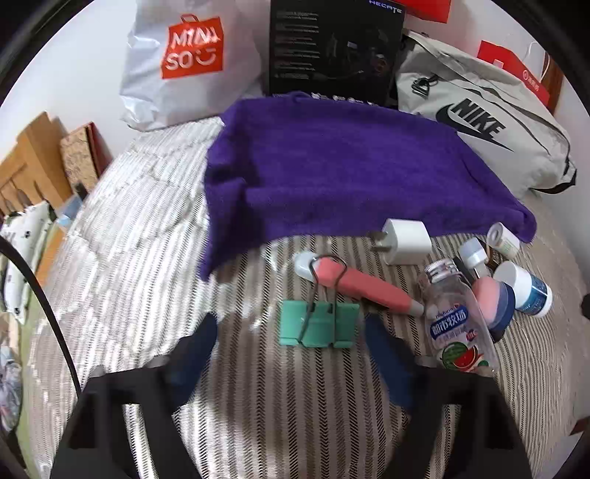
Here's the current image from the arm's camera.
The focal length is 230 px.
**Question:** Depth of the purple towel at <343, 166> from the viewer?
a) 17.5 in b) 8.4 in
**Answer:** b)

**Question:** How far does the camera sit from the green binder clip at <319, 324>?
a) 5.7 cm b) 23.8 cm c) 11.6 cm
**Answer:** c)

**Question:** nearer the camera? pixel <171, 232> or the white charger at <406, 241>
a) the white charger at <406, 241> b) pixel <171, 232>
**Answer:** a)

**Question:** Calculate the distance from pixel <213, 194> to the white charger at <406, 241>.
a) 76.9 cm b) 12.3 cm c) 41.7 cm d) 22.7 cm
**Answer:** b)

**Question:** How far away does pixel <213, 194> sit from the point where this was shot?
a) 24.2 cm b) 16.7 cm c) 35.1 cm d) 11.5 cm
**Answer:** d)

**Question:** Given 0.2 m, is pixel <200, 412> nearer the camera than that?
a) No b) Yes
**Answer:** b)

